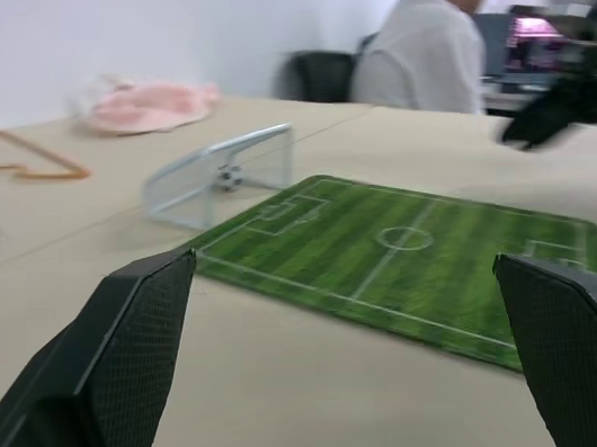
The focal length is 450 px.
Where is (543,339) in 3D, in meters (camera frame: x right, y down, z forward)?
(0.044, 0.021, 0.076)

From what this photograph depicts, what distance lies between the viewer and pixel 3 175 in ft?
1.45

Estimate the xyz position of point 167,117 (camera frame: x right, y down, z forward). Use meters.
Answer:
(-0.186, -0.150, 0.641)

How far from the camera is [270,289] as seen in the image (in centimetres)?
23.7

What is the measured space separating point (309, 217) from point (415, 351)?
0.502 feet

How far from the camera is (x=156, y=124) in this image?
2.037 ft

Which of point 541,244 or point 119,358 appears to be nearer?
point 119,358

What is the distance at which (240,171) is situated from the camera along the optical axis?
0.40 metres

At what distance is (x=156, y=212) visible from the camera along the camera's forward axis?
12.95 inches

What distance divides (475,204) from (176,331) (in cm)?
30.6

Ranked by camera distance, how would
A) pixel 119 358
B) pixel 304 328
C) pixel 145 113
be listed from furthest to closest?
pixel 145 113 → pixel 304 328 → pixel 119 358

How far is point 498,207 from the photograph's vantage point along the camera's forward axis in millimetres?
338

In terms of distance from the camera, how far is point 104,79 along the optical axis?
30.36 inches

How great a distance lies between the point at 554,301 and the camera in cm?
7.3

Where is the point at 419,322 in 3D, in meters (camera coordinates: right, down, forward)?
(0.056, 0.046, 0.203)

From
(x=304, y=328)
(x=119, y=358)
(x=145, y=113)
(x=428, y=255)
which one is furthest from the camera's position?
(x=145, y=113)

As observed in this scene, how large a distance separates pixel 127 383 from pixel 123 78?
83.0 cm

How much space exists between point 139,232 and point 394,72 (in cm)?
92.7

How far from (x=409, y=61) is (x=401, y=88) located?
0.06 m

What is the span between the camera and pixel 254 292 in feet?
0.79

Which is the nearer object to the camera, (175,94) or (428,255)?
(428,255)
